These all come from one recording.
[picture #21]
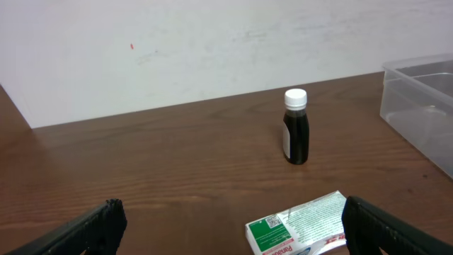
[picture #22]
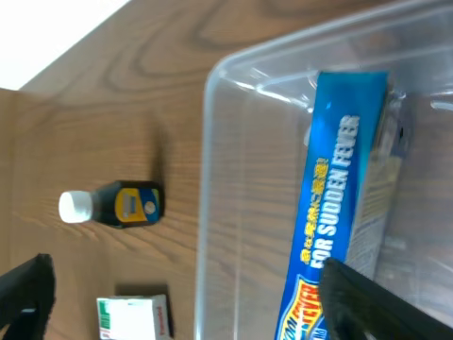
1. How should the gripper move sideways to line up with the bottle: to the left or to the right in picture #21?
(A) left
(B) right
B
